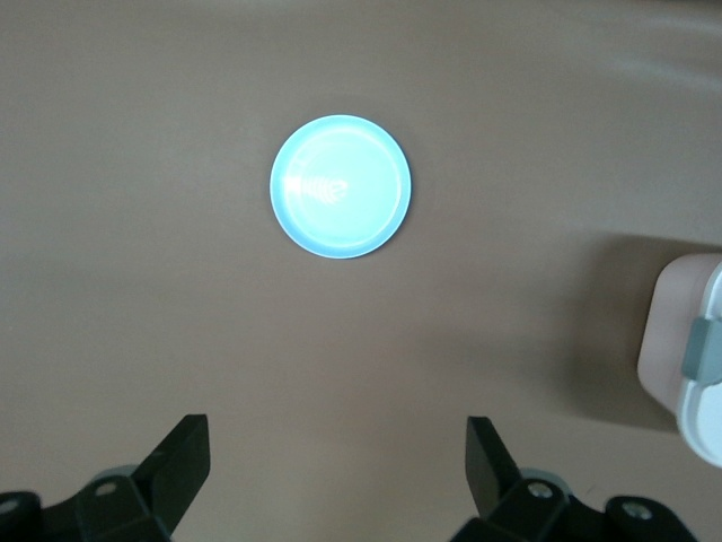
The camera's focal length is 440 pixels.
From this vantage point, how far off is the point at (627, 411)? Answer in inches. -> 23.5in
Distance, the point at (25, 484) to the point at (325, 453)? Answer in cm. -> 47.8cm
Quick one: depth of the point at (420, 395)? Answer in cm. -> 61.5cm
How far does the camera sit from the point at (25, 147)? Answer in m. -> 0.615m
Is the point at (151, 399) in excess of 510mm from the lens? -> yes
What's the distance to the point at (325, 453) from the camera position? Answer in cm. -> 63.5cm
